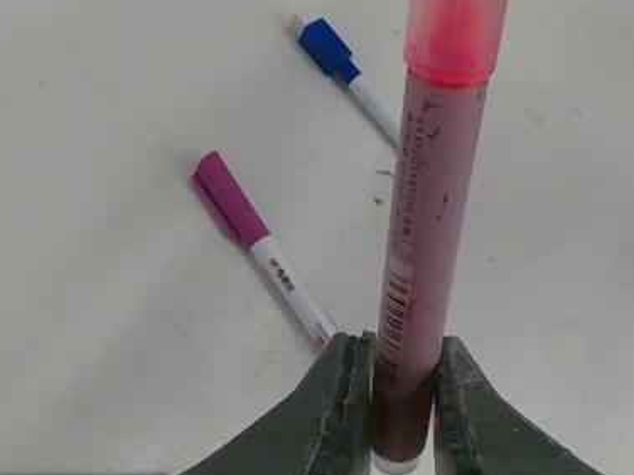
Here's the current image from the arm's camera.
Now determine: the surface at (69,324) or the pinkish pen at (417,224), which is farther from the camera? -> The surface at (69,324)
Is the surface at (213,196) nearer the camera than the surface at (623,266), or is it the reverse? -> The surface at (213,196)
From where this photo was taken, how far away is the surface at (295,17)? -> 35.6 cm
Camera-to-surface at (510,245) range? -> 33.8 cm
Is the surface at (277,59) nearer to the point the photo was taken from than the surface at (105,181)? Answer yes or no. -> No
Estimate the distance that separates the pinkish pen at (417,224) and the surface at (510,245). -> 24.8 cm
